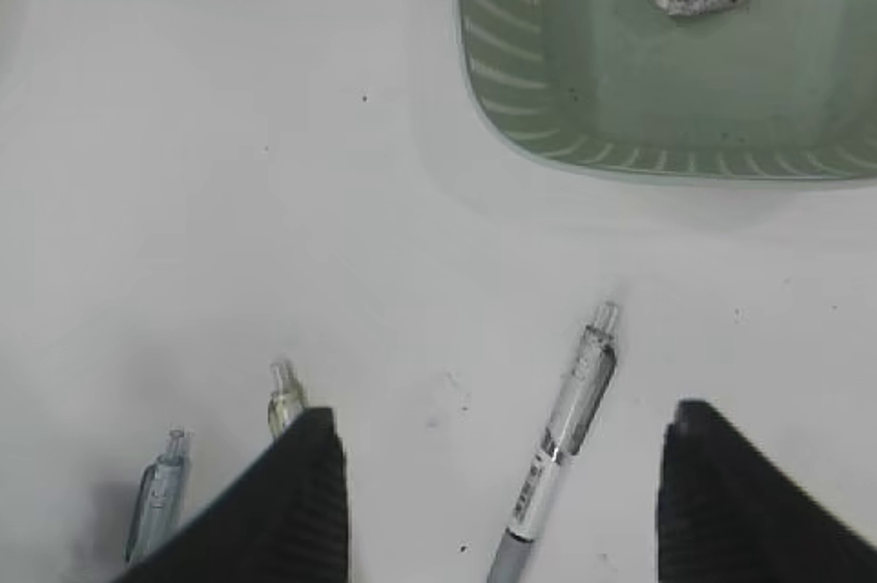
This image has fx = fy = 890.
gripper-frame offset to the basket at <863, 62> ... 13.2cm to the right, 0.0cm up and 20.8cm forward
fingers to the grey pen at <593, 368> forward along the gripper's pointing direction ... 18.4cm
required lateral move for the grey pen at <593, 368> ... right
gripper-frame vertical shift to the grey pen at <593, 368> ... 10.9cm down
